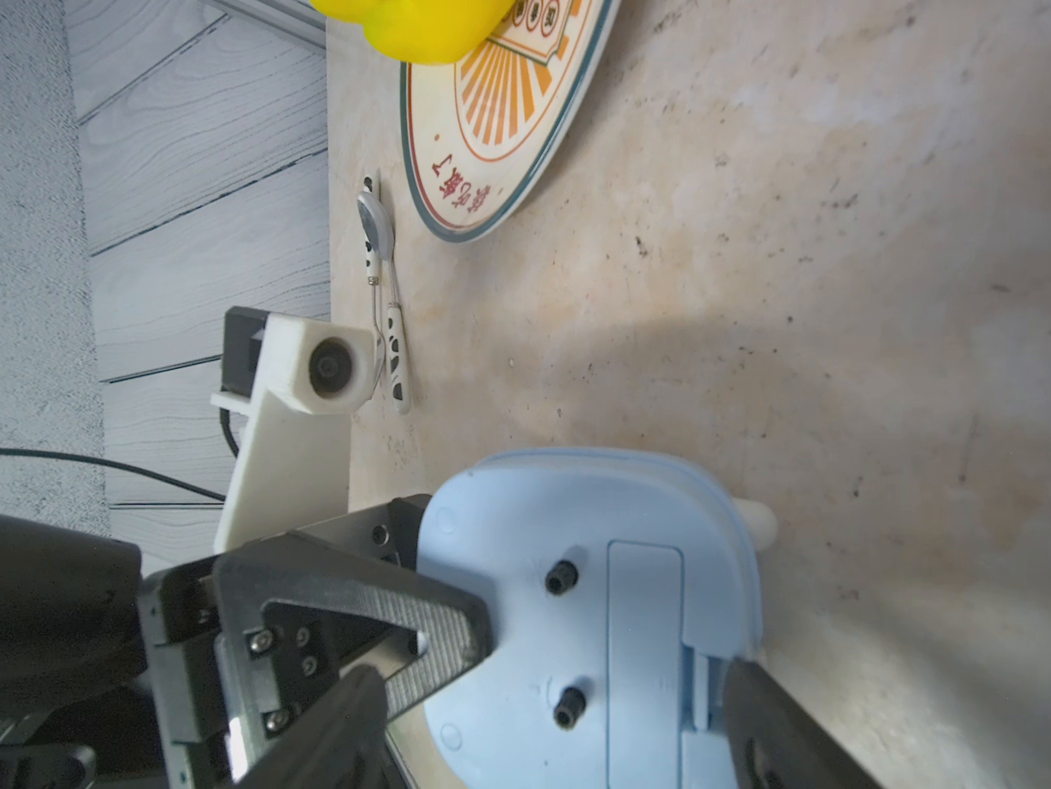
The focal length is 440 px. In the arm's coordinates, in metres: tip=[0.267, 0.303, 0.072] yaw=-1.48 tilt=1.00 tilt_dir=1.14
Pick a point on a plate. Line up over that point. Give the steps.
Plate: at (492, 108)
Going straight down, the gripper lands at: (603, 651)
Offset right in the picture: about -0.115 m
Offset up in the picture: about 0.184 m
Picture right, in the arm's axes = (cos(yaw), sin(yaw)) = (cos(-1.48), sin(-1.48)) = (0.091, -0.996)
Picture up, in the arm's axes = (-sin(yaw), cos(yaw)) = (0.996, 0.091)
Move = offset right * picture right + offset up * picture up = -0.115 * (0.091, -0.996) + 0.184 * (0.996, 0.091) = (0.173, 0.131) m
Target = tip + move = (0.267, 0.303) + (0.173, 0.131) = (0.440, 0.434) m
Length of the move = sqrt(0.173^2 + 0.131^2) = 0.217 m
Lined up before moving (within 0.02 m)? 0.217 >= 0.02, so no
